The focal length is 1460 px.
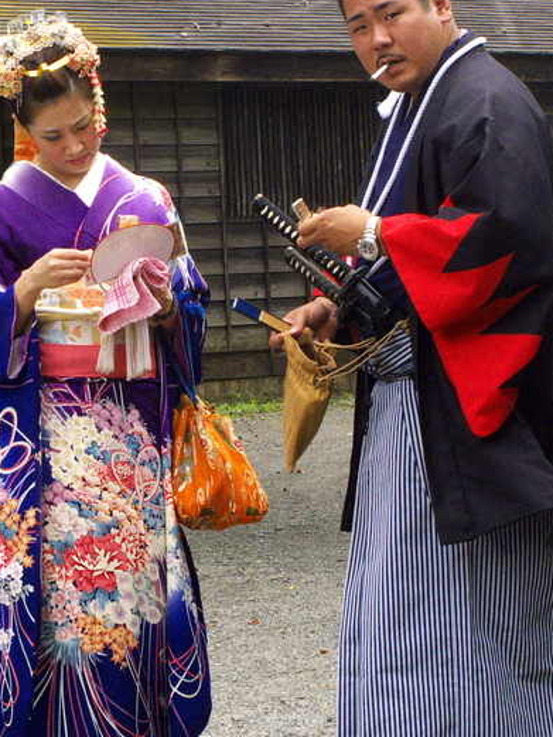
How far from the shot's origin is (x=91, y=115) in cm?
339

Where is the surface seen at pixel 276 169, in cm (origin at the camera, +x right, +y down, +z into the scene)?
(0, -195, 1427)

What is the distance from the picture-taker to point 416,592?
113 inches

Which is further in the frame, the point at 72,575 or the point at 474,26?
the point at 474,26

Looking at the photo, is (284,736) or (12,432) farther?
(284,736)

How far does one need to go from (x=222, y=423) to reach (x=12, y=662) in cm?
73

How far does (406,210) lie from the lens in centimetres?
298

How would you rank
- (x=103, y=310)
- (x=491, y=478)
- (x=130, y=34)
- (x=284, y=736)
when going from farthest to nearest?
(x=130, y=34), (x=284, y=736), (x=103, y=310), (x=491, y=478)

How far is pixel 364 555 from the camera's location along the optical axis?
3.00 meters

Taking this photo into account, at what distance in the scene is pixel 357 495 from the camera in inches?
123

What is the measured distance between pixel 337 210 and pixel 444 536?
0.69m

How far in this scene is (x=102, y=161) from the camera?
350 centimetres

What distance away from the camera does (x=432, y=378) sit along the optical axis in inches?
113

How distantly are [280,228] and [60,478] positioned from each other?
0.78 metres

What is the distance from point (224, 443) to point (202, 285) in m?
0.42

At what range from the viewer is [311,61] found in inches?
532

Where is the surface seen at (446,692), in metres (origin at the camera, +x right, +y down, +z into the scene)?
(0.32, 0.61, 2.83)

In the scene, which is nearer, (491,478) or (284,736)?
(491,478)

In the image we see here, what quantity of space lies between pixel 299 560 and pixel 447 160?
462 centimetres

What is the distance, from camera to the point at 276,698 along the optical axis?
474cm

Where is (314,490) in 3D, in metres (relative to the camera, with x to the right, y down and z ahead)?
(0.24, 0.78, 9.44)

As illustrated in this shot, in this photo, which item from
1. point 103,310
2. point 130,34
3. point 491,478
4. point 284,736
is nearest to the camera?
point 491,478

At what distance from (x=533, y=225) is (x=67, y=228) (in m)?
1.15
